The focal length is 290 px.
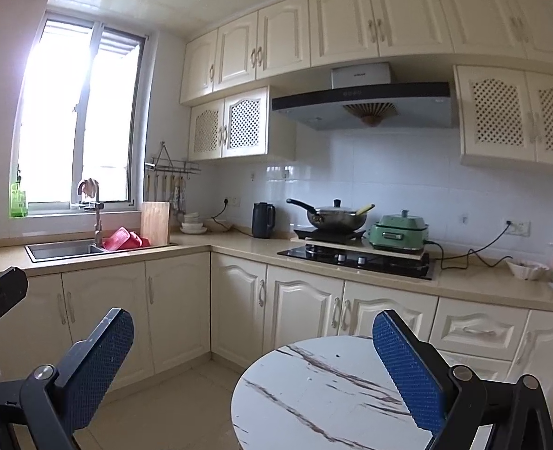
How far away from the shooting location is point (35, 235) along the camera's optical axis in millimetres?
1185

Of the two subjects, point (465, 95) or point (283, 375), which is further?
point (465, 95)

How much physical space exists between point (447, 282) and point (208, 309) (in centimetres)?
130.4

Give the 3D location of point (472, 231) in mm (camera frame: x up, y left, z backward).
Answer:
(-30, -1085, -1318)

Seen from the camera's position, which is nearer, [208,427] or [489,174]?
[208,427]

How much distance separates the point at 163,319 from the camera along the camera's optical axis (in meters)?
1.37

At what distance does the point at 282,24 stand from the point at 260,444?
1.90 meters

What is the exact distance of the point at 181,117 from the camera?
6.581 feet

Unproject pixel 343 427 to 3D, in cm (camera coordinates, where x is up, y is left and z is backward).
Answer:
(-34.3, -12.3, -39.6)

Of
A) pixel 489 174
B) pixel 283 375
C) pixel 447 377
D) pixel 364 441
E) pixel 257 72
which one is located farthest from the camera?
pixel 257 72

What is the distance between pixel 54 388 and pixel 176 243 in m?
1.61

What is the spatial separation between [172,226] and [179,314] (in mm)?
776

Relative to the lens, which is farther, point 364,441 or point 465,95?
point 465,95

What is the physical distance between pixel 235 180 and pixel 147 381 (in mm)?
1590

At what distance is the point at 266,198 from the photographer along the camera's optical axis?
2088 mm

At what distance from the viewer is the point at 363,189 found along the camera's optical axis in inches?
66.34

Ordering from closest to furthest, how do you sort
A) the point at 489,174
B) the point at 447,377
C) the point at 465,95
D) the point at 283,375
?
the point at 447,377, the point at 283,375, the point at 465,95, the point at 489,174

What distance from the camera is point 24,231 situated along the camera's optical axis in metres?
1.13

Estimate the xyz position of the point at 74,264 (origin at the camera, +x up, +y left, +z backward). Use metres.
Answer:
(-0.158, 0.814, -0.950)

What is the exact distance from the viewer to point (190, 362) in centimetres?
155.6

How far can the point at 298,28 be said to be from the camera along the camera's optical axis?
1.38 meters

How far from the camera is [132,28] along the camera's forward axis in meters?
1.65

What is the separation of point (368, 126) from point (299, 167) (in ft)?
1.82
